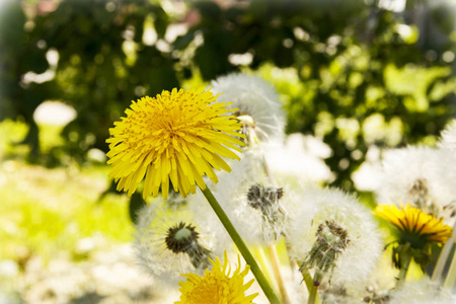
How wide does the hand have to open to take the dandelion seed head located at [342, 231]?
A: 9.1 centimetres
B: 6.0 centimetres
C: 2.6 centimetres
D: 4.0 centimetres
D
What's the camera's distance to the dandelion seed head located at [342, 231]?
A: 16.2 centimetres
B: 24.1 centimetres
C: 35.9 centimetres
B
